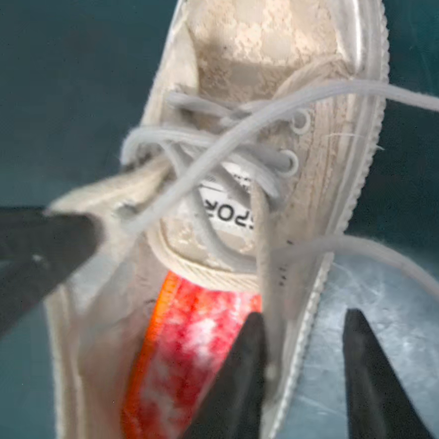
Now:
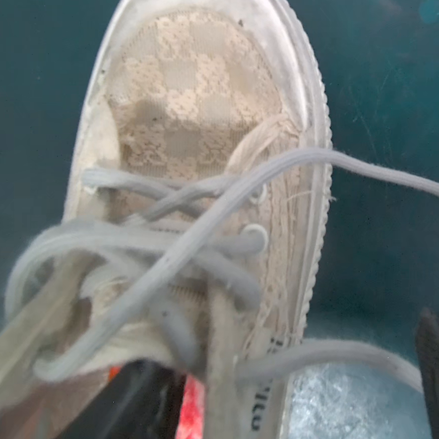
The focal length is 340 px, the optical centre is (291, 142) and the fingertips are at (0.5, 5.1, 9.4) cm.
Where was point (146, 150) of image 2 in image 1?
[215, 75]
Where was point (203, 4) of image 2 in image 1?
out of view
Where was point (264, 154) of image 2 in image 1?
[307, 85]
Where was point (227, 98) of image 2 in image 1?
[288, 35]
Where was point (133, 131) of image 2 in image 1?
[207, 56]
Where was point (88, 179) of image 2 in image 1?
[170, 97]
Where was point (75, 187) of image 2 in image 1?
[156, 97]
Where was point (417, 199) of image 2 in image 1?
out of view
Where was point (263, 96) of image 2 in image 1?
[321, 36]
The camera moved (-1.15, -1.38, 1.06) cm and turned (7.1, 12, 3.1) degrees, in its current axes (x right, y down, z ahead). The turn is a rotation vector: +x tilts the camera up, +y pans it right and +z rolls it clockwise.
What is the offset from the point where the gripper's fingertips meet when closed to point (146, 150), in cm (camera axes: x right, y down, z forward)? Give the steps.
Same point in image 1: (215, 75)
Lens distortion: small, but non-square pixels can throw off triangulation
Depth by eye ≈ 14.1 cm
Right of the camera = (x - centre x) * depth / focal length = (146 - 291) * 14.1 / 340 = -6.0 cm
Down from the camera = (y - centre y) * depth / focal length = (150 - 142) * 14.1 / 340 = 0.3 cm
From the fingertips = (right, down, depth) - fingertips = (-6.0, 0.3, 14.1) - (0.5, 5.1, 9.4) = (-6.5, -4.8, 4.7) cm
Between the fingers? no
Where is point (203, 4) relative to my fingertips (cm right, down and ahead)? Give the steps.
Same point in image 1: out of view, so can't triangulate
Depth by eye ≈ 13.6 cm
Right of the camera ≈ -3.5 cm
Down from the camera ≈ -5.1 cm
From the fingertips = (right, down, depth) - fingertips = (-3.5, -5.1, 13.6) - (0.5, 5.1, 9.4) = (-4.0, -10.2, 4.2) cm
Between the fingers? no
